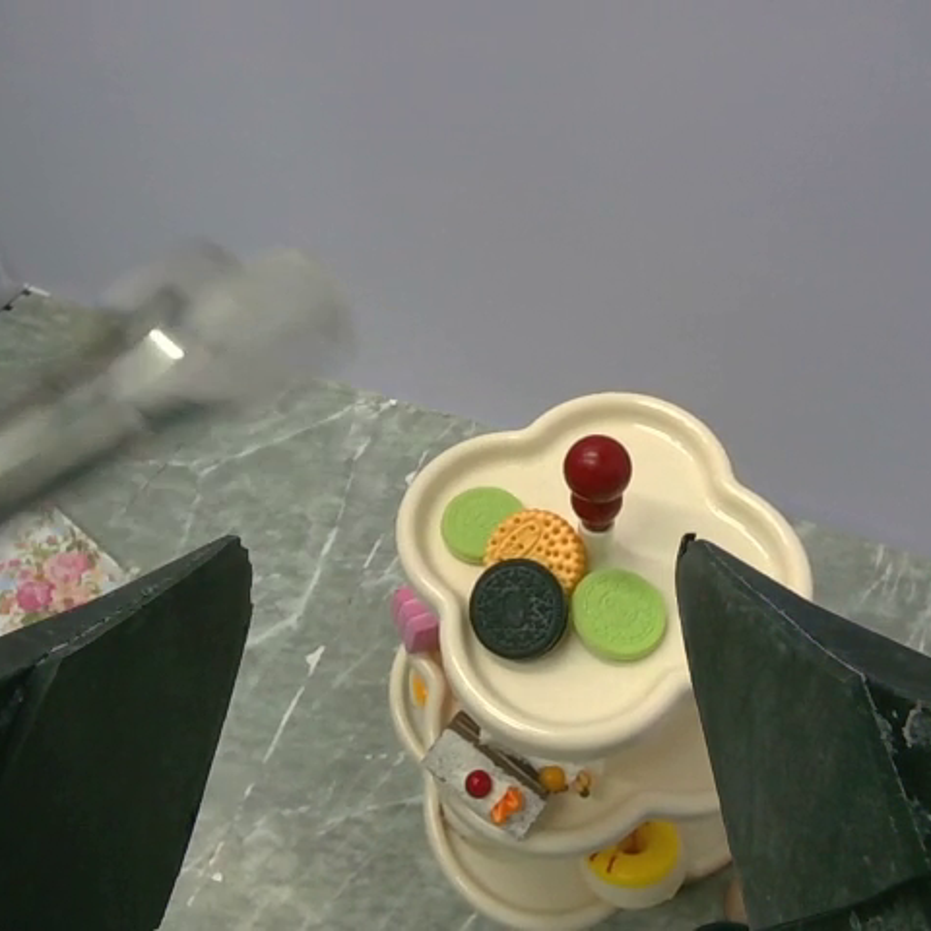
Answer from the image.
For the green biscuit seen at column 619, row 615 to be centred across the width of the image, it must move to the left.
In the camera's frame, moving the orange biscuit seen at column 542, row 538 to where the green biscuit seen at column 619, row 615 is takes 3.5 centimeters right, 3.4 centimeters down and 1.3 centimeters back.
